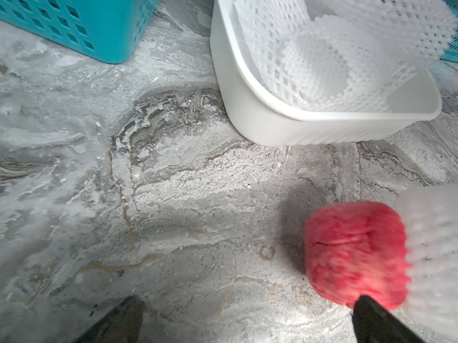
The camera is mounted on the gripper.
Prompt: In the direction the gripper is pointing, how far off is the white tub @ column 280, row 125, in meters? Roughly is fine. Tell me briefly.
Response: 0.11m from the fingertips.

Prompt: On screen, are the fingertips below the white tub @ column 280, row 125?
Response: Yes.

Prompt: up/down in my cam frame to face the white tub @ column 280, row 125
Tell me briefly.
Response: In the picture, up.

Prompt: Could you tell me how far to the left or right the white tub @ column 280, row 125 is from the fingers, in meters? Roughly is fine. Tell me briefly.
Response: Close to 0.02m right.

